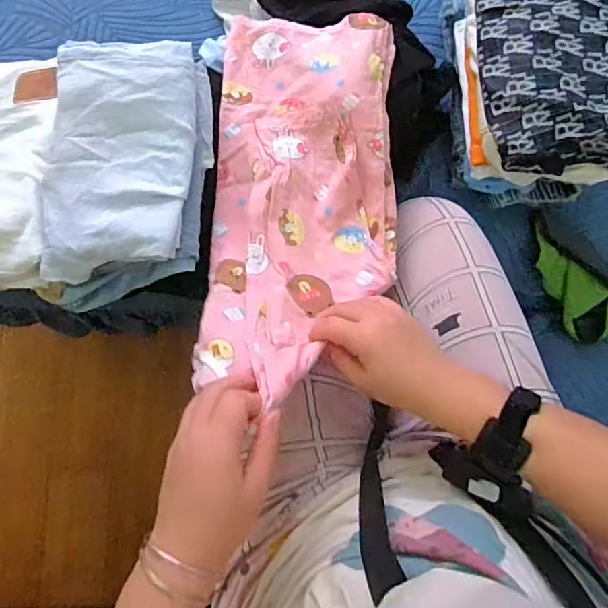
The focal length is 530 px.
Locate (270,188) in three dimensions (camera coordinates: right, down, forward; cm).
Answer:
(-3.8, -13.4, 58.6)

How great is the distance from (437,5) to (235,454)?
0.678 meters

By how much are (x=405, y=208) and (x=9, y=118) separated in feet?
1.603

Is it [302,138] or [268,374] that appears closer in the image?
[268,374]

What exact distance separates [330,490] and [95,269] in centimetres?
31.6

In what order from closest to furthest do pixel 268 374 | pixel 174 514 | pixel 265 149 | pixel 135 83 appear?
pixel 174 514 → pixel 268 374 → pixel 135 83 → pixel 265 149

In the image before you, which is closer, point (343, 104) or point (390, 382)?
point (390, 382)

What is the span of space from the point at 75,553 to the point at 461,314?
97.3cm

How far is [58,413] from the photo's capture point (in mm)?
1179

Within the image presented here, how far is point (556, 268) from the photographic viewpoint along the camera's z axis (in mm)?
719

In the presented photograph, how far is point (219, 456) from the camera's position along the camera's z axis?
415 millimetres

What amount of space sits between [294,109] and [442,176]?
0.756 feet

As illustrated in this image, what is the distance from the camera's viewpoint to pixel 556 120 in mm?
560

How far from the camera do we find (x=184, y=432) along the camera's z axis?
43.0 cm

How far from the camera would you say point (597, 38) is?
22.65 inches

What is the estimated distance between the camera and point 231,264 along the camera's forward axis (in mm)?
584

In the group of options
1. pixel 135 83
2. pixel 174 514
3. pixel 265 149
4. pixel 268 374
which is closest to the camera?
pixel 174 514

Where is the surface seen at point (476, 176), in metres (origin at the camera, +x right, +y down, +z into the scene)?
(0.224, -0.170, 0.678)

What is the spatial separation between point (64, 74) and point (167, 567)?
0.484 metres

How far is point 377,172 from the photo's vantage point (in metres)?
0.600

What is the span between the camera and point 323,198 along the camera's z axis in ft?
1.995

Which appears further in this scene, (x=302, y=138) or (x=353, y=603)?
(x=302, y=138)

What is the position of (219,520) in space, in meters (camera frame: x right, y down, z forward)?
(-0.061, 0.148, 0.416)
